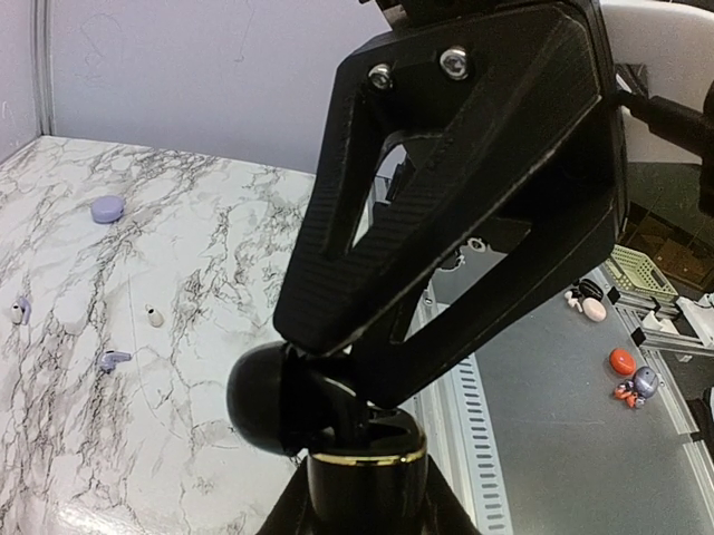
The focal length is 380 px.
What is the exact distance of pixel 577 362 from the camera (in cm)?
47.7

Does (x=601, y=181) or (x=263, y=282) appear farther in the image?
(x=263, y=282)

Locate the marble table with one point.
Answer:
(213,290)

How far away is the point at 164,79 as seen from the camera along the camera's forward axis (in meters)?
0.574

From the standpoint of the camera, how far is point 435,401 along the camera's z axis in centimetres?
37.2

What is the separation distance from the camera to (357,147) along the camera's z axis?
83 millimetres

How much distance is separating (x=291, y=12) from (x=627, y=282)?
1.045 metres

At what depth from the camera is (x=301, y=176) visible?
2.121 feet

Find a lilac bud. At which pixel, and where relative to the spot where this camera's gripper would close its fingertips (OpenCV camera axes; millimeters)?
(113,359), offset (-238, 27, 203)

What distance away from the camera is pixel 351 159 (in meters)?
0.081

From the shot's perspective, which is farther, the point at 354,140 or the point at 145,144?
the point at 145,144

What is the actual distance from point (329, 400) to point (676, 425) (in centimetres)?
65.6

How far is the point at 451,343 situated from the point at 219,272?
0.391m

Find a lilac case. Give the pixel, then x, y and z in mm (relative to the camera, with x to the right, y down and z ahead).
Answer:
(107,207), at (-348, -91, 426)

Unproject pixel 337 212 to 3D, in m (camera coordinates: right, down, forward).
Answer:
(-0.005, -0.013, 0.075)

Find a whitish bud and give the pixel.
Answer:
[19,311]

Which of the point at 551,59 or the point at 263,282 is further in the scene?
the point at 263,282

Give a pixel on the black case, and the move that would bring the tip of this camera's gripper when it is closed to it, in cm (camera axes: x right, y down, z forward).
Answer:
(365, 466), offset (-0.1, -2.1, -3.6)

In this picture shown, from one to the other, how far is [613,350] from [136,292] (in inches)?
26.22

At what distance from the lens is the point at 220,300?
0.392 meters

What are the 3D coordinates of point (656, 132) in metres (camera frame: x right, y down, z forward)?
(0.073, -0.036, 0.070)

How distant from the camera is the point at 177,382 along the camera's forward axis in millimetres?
306
